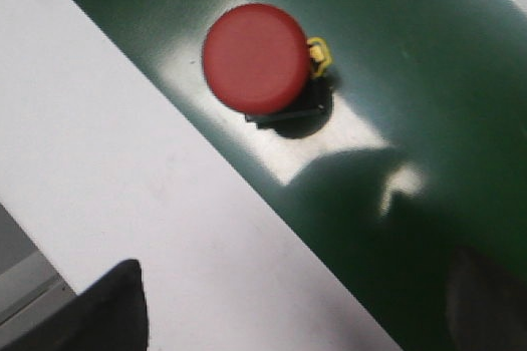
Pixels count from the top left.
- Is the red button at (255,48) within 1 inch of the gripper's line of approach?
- No
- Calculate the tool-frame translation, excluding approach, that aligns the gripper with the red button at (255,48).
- Left by 0.5 inches and up by 2.0 inches
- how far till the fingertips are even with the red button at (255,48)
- 2.0 inches
